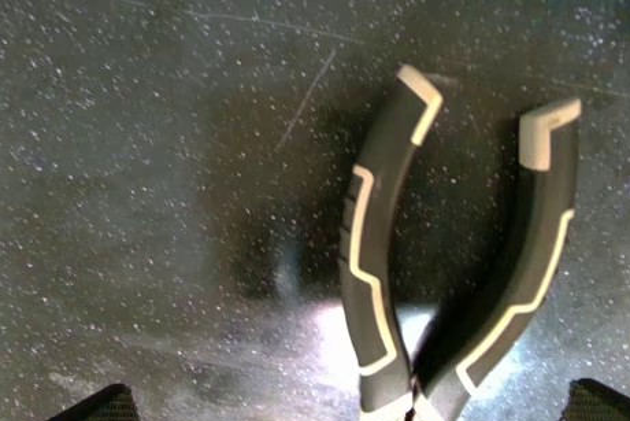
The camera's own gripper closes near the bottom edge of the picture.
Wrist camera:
Question: Does the end effector need a leftward or rightward shift to align with the pliers near <415, 397>? Answer in a sentence.
Answer: For the pliers near <415, 397>, it's right.

Question: How far away does the pliers near <415, 397> sit from the point where this was shot? Tell me briefly.
Answer: Estimated at 12.6 centimeters.

